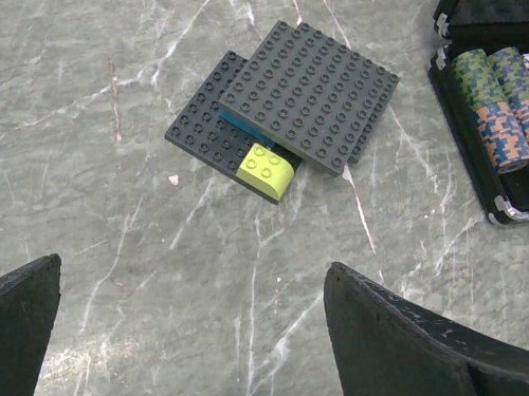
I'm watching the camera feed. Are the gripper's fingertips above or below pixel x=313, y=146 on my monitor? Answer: below
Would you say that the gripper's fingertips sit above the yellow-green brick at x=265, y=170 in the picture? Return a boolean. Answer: false
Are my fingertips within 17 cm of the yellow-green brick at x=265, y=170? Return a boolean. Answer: false
